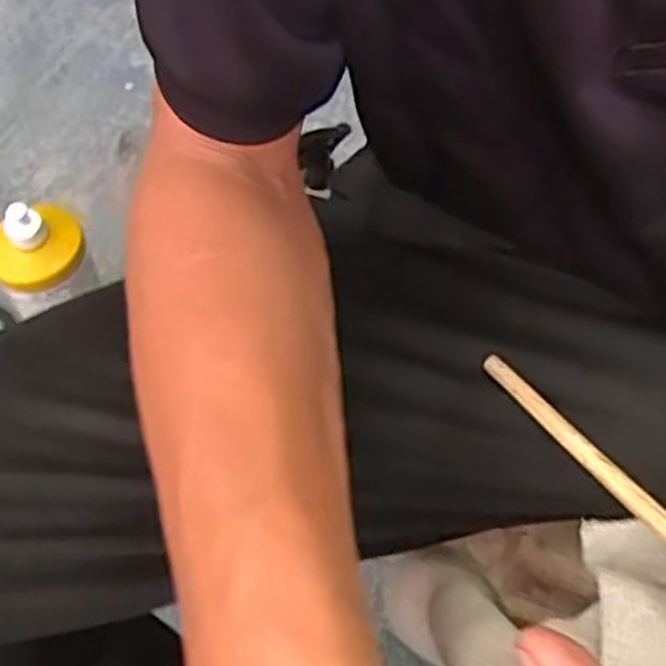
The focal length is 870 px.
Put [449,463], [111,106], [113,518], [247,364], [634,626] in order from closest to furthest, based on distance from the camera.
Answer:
[634,626], [247,364], [113,518], [449,463], [111,106]

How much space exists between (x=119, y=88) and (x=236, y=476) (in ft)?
3.016

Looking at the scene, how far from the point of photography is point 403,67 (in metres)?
0.320

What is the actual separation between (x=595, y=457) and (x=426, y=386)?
0.348 feet

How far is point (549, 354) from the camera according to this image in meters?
0.419

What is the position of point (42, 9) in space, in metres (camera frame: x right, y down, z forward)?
(-0.399, -0.443, 1.134)

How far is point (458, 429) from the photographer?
15.44 inches

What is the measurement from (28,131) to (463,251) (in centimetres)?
76.8

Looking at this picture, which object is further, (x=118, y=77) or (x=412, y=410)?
(x=118, y=77)

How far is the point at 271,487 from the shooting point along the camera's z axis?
0.248 metres

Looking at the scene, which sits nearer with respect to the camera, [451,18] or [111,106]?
[451,18]

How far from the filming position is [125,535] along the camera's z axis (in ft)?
1.146

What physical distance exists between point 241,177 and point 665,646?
20.6cm

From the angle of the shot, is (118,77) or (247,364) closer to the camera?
(247,364)

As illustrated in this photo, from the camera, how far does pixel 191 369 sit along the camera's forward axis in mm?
284

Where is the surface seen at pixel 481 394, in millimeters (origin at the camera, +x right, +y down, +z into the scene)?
(66, 27, 400)

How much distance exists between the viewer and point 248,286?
0.295 meters

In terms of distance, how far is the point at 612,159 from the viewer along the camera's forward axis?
324 millimetres

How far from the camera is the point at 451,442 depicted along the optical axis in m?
0.390

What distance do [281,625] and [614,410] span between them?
0.234 m

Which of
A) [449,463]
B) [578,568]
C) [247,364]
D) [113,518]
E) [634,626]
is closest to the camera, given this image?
[634,626]

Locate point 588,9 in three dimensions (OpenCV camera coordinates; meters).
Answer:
(0.082, -0.103, 0.273)

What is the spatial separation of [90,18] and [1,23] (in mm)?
130
